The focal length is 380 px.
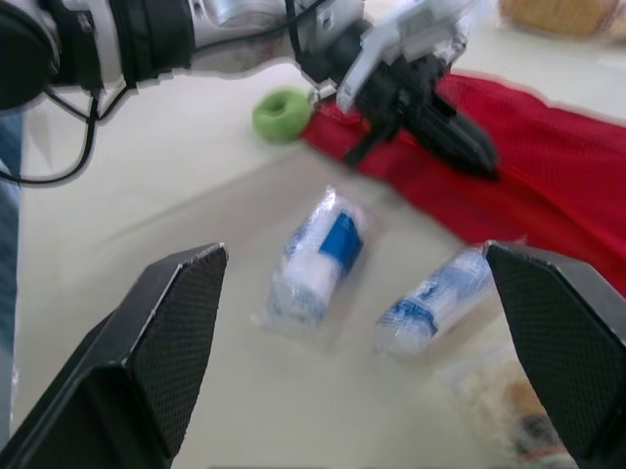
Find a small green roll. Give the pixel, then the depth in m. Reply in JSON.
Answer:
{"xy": [281, 111], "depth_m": 0.359}

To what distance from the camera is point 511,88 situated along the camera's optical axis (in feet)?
1.09

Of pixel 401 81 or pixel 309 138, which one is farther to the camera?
pixel 309 138

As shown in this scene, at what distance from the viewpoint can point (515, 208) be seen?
0.24 metres

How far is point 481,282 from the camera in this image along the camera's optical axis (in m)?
0.20

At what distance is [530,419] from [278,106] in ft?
1.02

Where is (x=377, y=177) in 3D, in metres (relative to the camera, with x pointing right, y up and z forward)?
(0.048, 0.043, 0.293)

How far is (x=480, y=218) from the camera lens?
0.24 m

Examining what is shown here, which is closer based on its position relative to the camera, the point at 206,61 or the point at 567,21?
the point at 206,61

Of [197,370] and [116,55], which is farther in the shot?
[116,55]

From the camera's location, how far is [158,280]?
72 mm

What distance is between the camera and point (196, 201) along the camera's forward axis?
0.30 meters

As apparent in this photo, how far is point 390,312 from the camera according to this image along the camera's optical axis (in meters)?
0.20

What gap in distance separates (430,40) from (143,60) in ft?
0.56

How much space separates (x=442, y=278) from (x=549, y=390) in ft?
0.41

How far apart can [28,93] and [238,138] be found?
0.580 feet

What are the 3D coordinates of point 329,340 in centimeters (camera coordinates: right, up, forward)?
(0.8, -5.7, 20.1)

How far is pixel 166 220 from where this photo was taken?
29.2 centimetres
